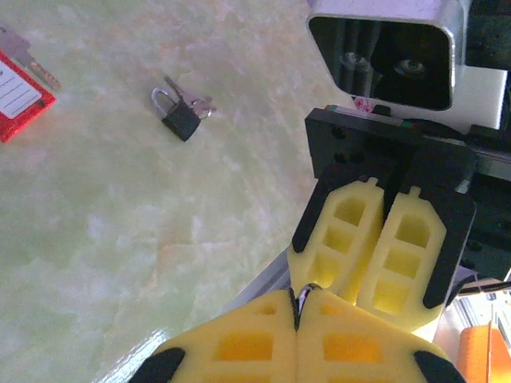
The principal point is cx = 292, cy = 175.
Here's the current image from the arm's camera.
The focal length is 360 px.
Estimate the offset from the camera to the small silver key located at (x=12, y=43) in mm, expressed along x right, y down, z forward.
(-193, -91, 248)
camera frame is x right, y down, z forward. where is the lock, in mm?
(-104, -51, 334)
